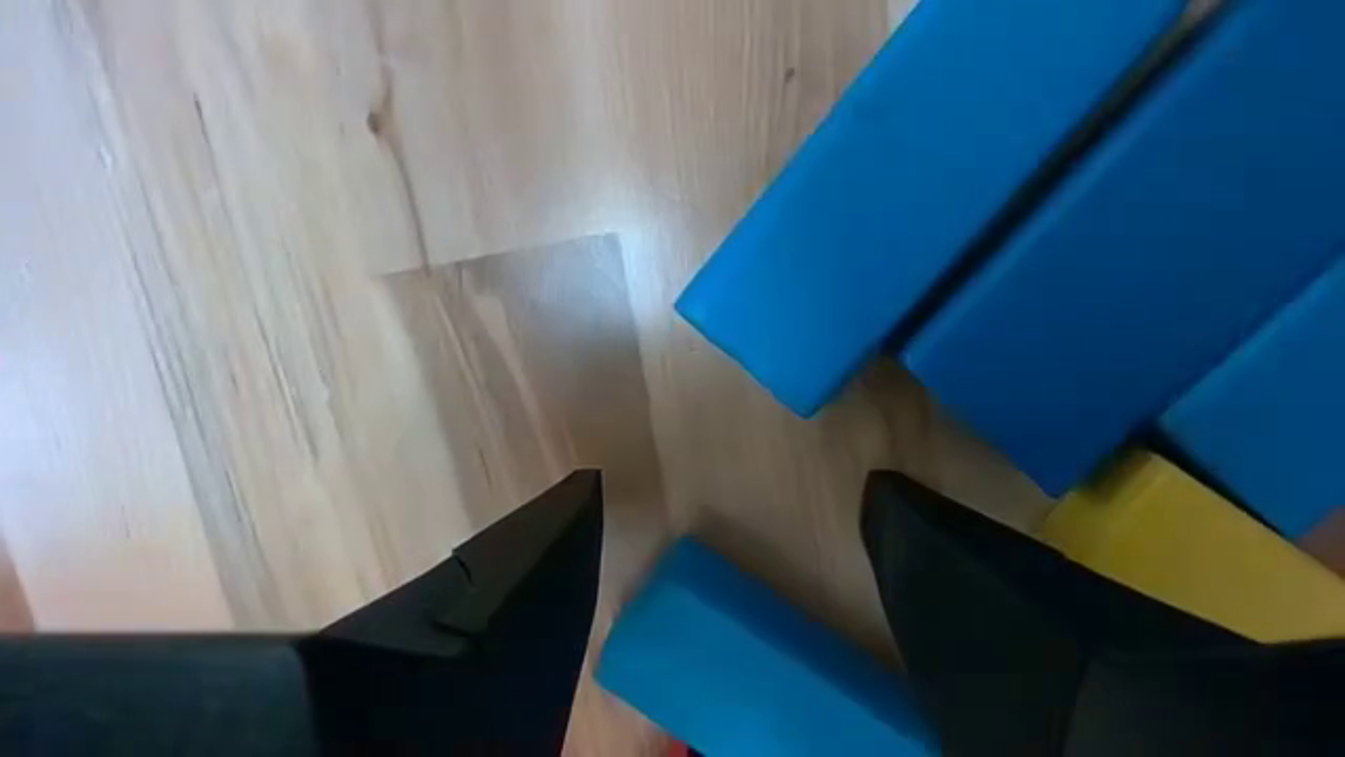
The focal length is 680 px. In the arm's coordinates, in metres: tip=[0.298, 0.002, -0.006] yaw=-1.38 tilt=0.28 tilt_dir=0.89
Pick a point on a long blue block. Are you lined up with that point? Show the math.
Long blue block: pixel (1188, 228)
Spot straight below the gripper: (741, 503)
Gap right in the image ≈ 0.052 m
Gap up in the image ≈ 0.041 m
Image right, in the arm's axes = (cos(yaw), sin(yaw)) = (cos(-1.38), sin(-1.38)) = (0.190, -0.982)
Image up, in the arm's axes = (-sin(yaw), cos(yaw)) = (0.982, 0.190)
Move = gap right × image right + gap up × image up = 0.052 × (0.190, -0.982) + 0.041 × (0.982, 0.190) = (0.050, -0.043) m
Goal = tip + move = (0.298, 0.002) + (0.050, -0.043) = (0.348, -0.041) m
Distance to move = √(0.050² + (-0.043)²) = 0.066 m
Lined up (within 0.02 m)? 0.066 ≥ 0.02, so no
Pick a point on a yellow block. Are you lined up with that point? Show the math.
Yellow block: pixel (1146, 526)
Spot straight below the gripper: (741, 503)
Gap right in the image ≈ 0.051 m
Gap up in the image ≈ 0.005 m (measured in the arm's xy plane; from this camera angle, the point appears below the landing spot)
Image right, in the arm's axes = (cos(yaw), sin(yaw)) = (cos(-1.38), sin(-1.38)) = (0.190, -0.982)
Image up, in the arm's axes = (-sin(yaw), cos(yaw)) = (0.982, 0.190)
Move = gap right × image right + gap up × image up = 0.051 × (0.190, -0.982) + 0.005 × (0.982, 0.190) = (0.015, -0.049) m
Goal = tip + move = (0.298, 0.002) + (0.015, -0.049) = (0.313, -0.047) m
Distance to move = √(0.015² + (-0.049)²) = 0.051 m
Lined up (within 0.02 m)? 0.051 ≥ 0.02, so no
